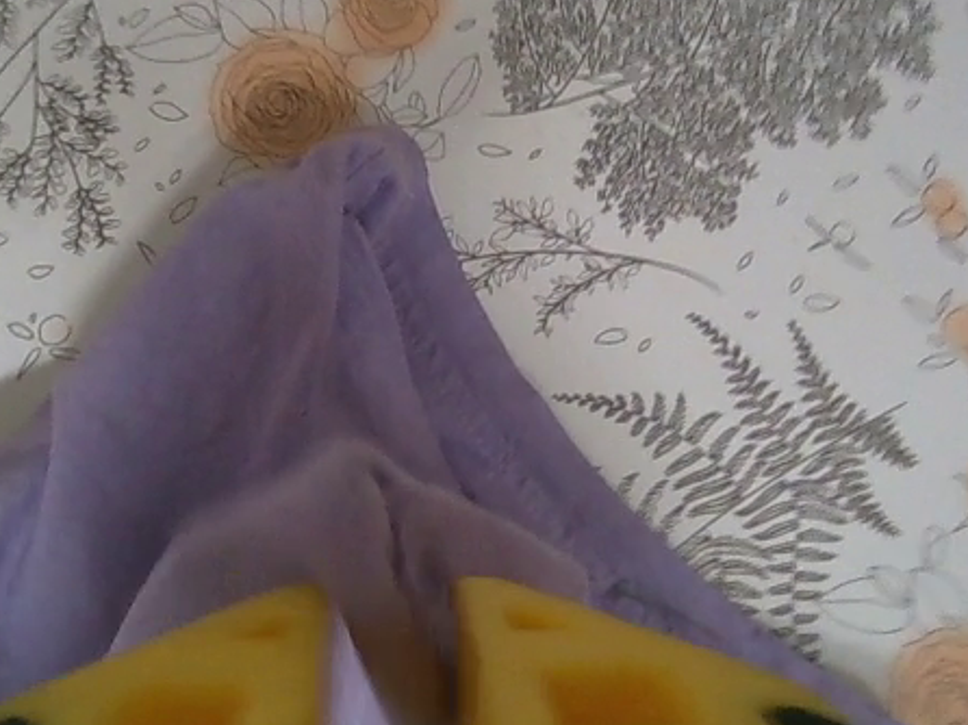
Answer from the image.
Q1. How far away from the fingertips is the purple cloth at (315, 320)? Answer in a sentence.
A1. The purple cloth at (315, 320) is 103mm away.

